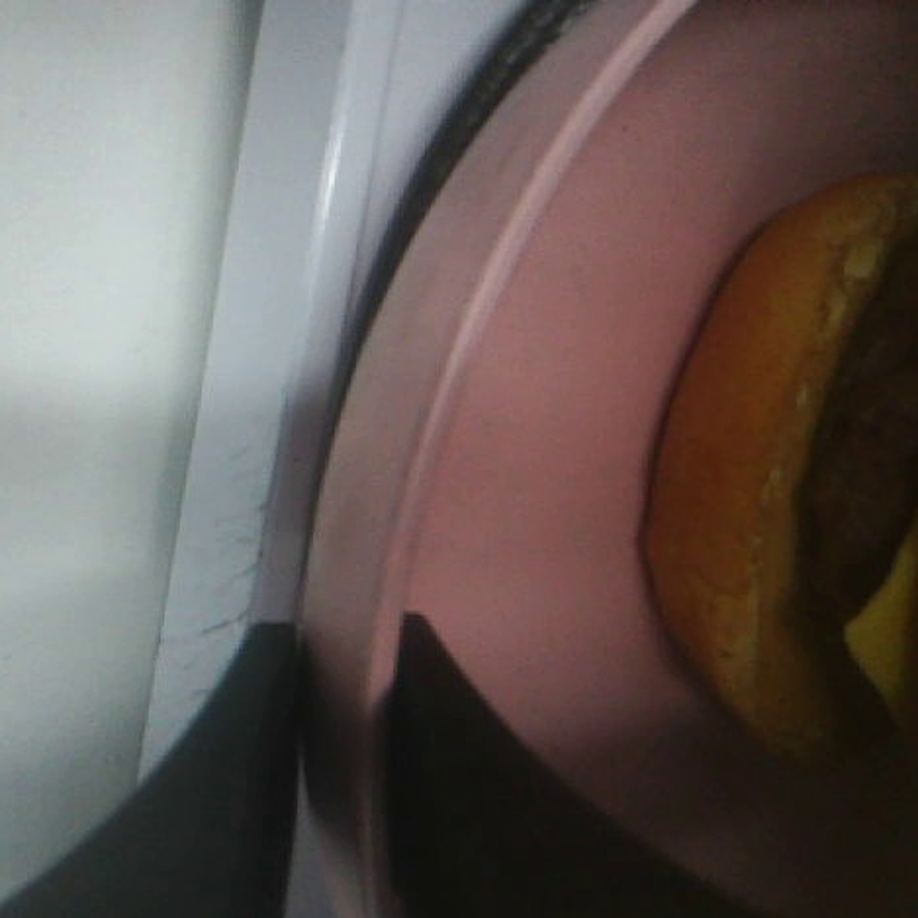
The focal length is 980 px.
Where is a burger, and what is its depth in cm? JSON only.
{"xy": [768, 470], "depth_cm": 16.4}
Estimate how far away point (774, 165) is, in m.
0.17
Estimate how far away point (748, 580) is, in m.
0.17
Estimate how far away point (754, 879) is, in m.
0.18
